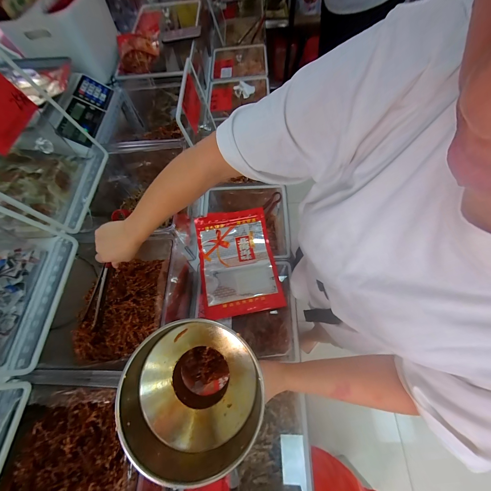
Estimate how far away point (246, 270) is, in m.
0.68
